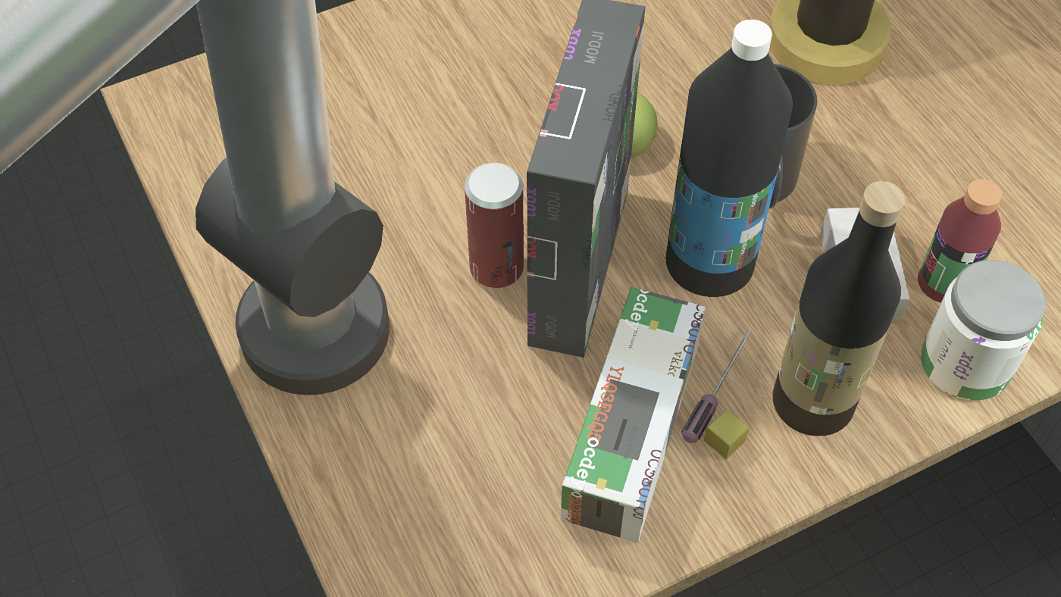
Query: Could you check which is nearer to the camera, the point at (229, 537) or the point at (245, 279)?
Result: point at (245, 279)
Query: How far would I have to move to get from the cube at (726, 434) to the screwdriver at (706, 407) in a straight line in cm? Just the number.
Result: 4
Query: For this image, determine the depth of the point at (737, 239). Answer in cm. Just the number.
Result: 124
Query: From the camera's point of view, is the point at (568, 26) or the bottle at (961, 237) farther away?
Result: point at (568, 26)
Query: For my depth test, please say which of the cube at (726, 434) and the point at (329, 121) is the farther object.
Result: point at (329, 121)
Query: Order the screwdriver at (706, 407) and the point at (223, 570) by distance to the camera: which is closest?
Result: screwdriver at (706, 407)
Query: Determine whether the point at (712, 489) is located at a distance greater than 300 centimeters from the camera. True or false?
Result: false
